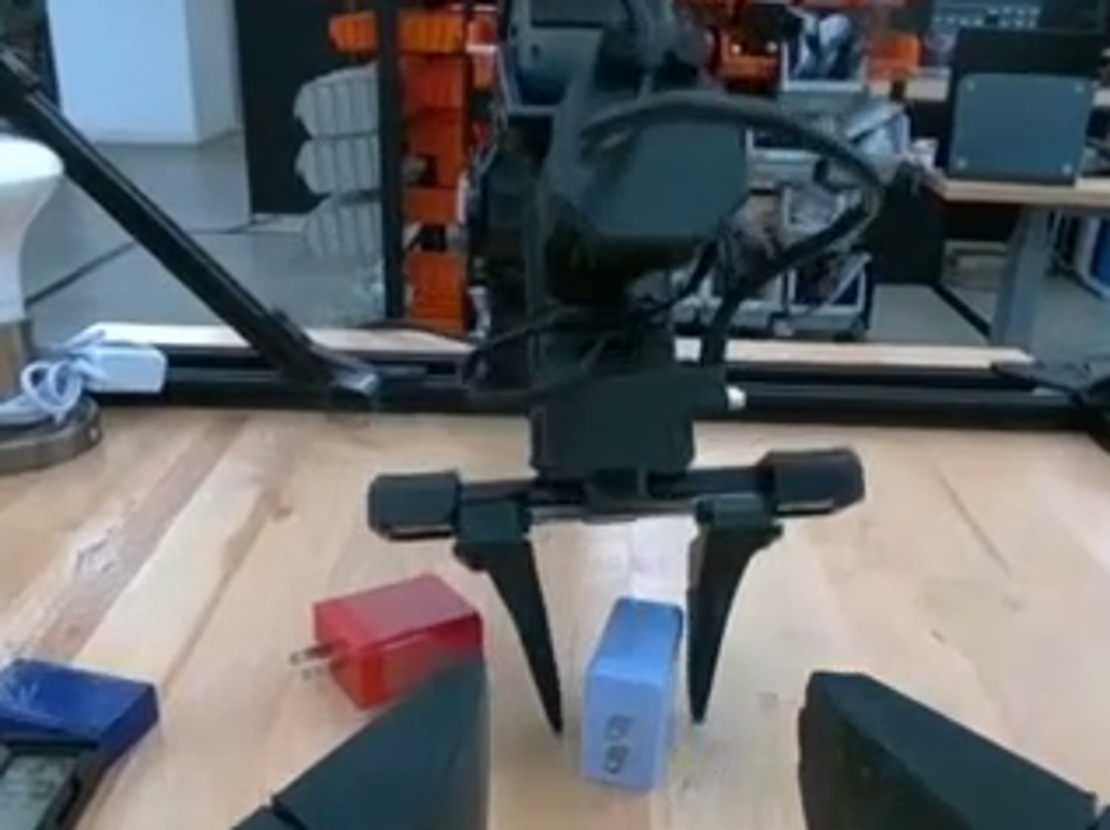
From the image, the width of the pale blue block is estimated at 3 centimeters.
